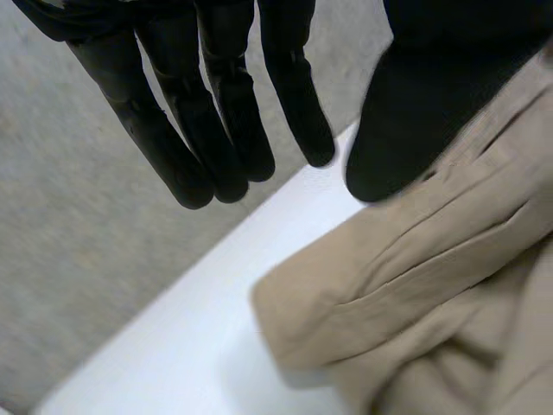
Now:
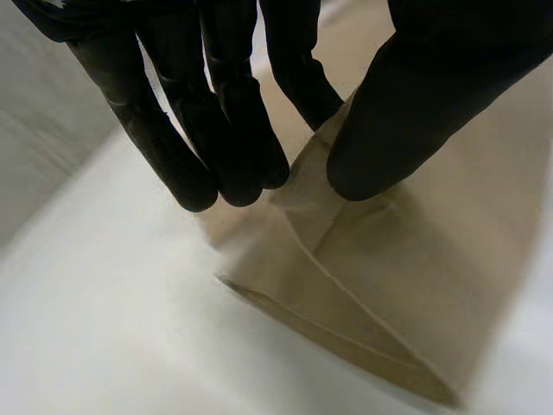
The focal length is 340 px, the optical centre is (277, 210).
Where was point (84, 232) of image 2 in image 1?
[266, 265]
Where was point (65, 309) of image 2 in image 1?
[254, 331]
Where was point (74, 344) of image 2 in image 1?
[268, 366]
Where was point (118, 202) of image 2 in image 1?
[298, 245]
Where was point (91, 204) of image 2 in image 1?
[270, 242]
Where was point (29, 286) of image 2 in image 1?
[218, 303]
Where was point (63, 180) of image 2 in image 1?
[242, 215]
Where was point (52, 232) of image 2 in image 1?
[234, 259]
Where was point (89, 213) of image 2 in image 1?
[269, 249]
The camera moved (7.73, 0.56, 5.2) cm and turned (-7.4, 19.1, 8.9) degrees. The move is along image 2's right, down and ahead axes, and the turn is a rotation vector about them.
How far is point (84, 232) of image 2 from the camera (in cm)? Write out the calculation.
Match in image 1: (266, 265)
Lens distortion: small
Without the rotation = (266, 265) rotated by (7.4, -19.1, -8.9) degrees = (154, 233)
Parallax in x = 154 − 84 = 70 px
Pixels from centre = 154 − 277 = -123 px
Depth = (focal length × move right − pixels from centre × move ahead) ÷ parallax = (340 × 7.73 − (-123) × 5.2) ÷ 70 = (2628.2 − (-639.6)) ÷ 70 = 3267.8 ÷ 70 = 46.7 cm
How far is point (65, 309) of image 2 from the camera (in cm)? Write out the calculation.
Match in image 1: (254, 331)
Lens distortion: small
Without the rotation = (254, 331) rotated by (7.4, -19.1, -8.9) degrees = (154, 301)
Parallax in x = 154 − 65 = 89 px
Pixels from centre = 154 − 277 = -123 px
Depth = (focal length × move right − pixels from centre × move ahead) ÷ parallax = (340 × 7.73 − (-123) × 5.2) ÷ 89 = (2628.2 − (-639.6)) ÷ 89 = 3267.8 ÷ 89 = 36.7 cm
